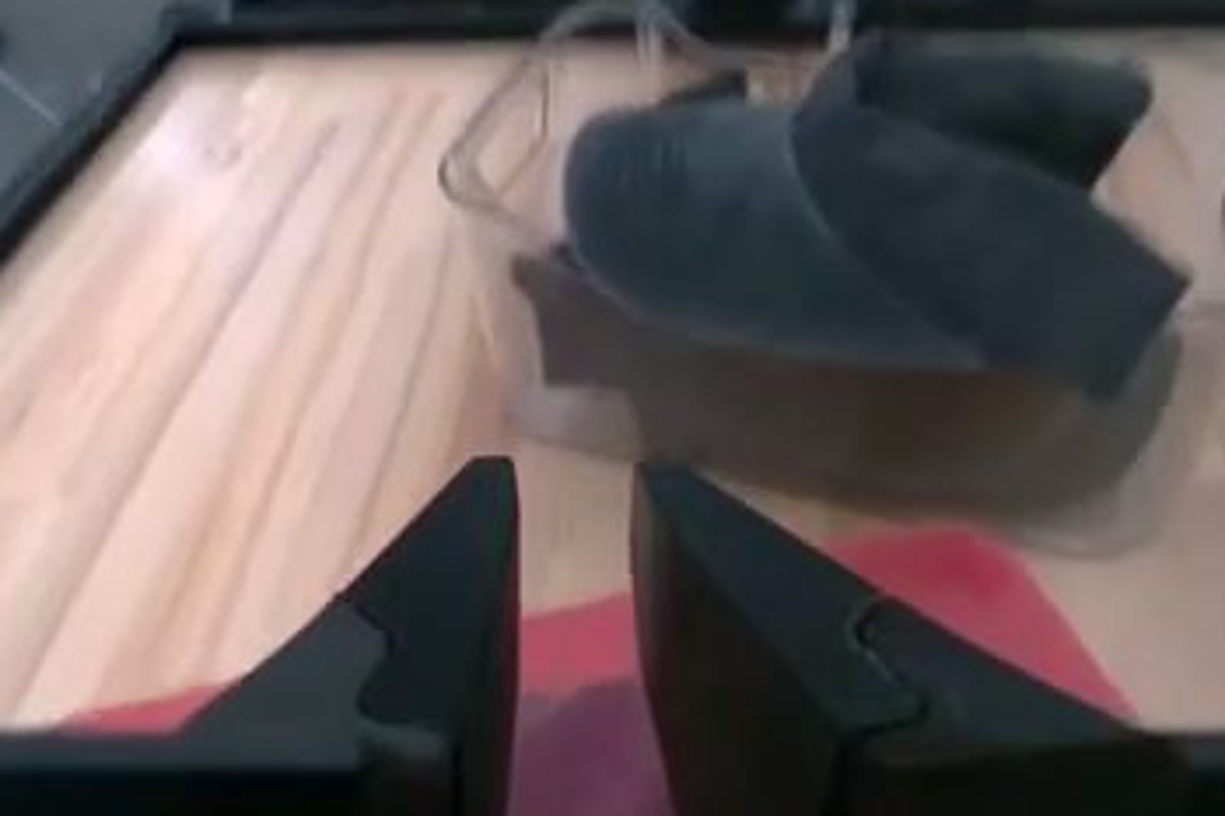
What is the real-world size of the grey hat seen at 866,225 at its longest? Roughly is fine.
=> around 0.17 m
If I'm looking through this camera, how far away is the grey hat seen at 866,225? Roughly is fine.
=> around 0.34 m
